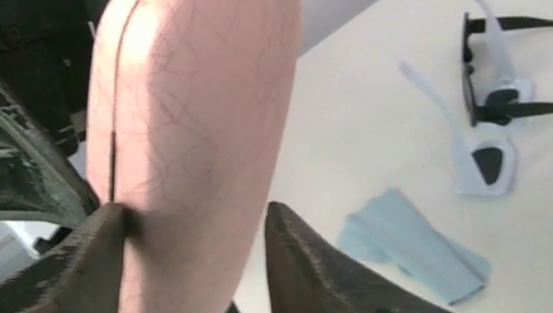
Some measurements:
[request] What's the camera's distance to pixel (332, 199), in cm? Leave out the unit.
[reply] 58
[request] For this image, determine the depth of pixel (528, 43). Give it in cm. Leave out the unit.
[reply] 61
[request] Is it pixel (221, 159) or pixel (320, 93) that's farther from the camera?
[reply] pixel (320, 93)
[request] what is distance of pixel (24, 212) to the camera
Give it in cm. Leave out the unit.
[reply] 17
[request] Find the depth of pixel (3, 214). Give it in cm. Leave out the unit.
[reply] 17
